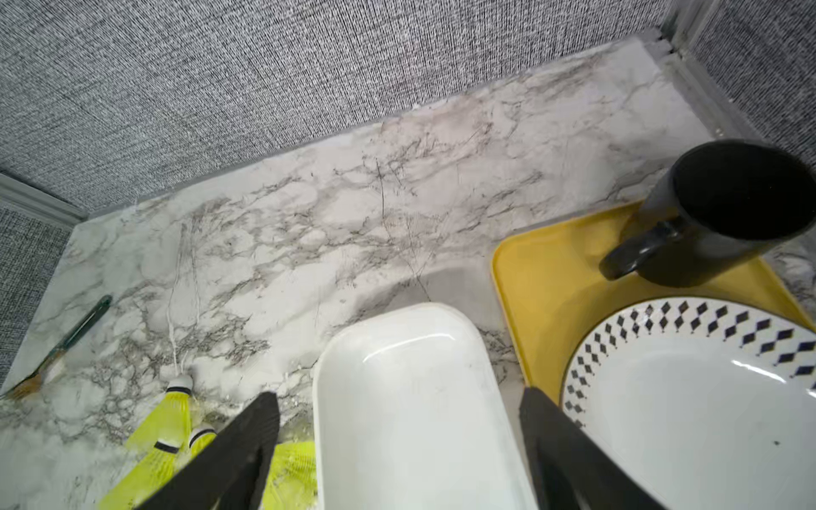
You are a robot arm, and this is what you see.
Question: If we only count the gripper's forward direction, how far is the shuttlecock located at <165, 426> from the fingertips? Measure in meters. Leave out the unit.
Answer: 0.147

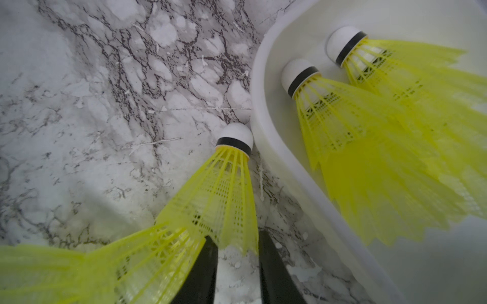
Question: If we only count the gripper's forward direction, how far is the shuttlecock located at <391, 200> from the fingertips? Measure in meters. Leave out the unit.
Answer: 0.013

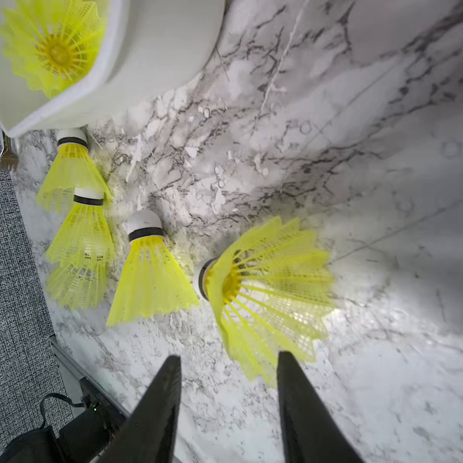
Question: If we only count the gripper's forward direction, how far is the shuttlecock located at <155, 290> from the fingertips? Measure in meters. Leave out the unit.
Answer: 0.077

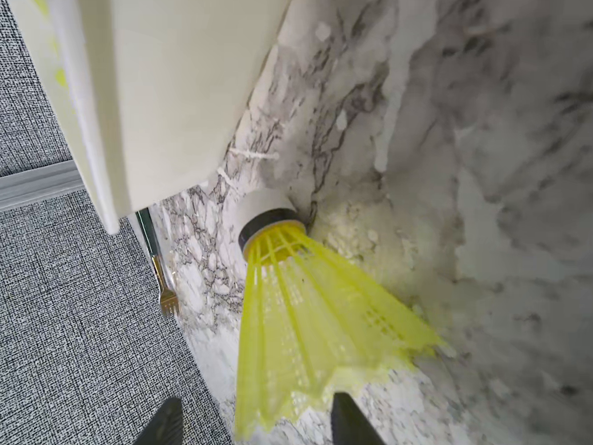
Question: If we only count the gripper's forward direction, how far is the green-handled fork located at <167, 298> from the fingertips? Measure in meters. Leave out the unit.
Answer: 0.286

